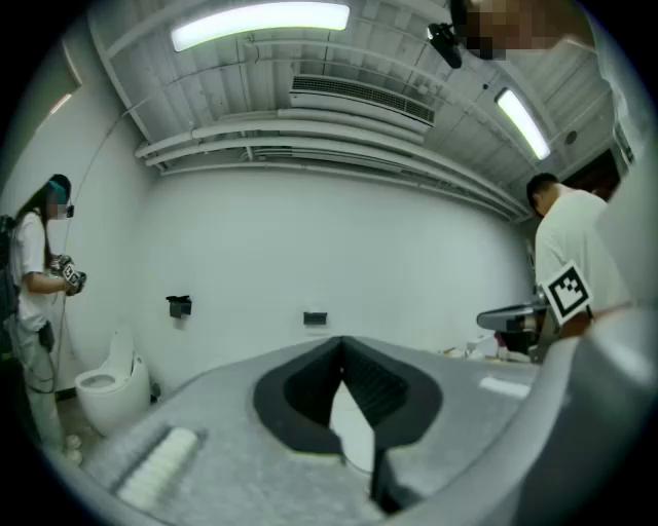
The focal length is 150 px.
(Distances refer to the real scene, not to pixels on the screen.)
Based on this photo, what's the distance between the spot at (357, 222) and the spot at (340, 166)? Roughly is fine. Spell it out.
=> Eighty-one centimetres
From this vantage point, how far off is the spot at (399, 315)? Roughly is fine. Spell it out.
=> One hundred thirty-five centimetres
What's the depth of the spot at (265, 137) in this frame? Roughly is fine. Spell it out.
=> One hundred twenty-eight centimetres
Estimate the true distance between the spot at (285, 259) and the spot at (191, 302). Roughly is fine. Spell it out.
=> Ninety-six centimetres
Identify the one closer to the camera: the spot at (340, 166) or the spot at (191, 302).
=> The spot at (191, 302)
